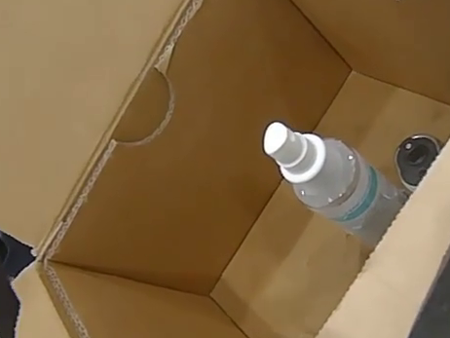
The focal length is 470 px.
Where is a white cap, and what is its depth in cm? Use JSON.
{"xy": [299, 153], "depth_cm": 21.5}
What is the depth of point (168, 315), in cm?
31.8
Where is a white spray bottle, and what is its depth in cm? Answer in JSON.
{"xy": [333, 181], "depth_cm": 22.2}
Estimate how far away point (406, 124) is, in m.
0.33
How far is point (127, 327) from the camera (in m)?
0.28
